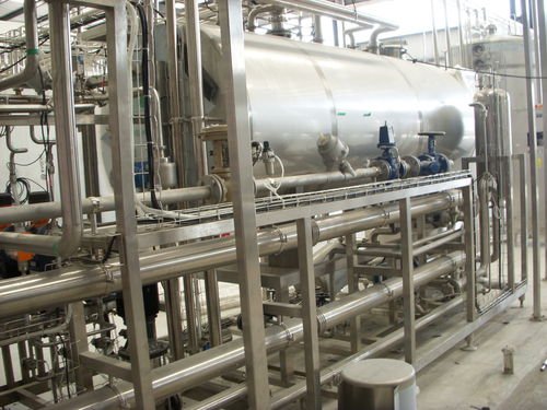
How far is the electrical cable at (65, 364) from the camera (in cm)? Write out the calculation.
Opposite edges: (63, 333), (66, 396)
Physical size ≈ 26.6 cm
Size in the image = √((66 - 63)² + (396 - 333)²) = 63 px
Focal length ≈ 600 px
Distance = focal length · physical size / size in the image = 600 · 26.6 / 63 = 253.3 cm
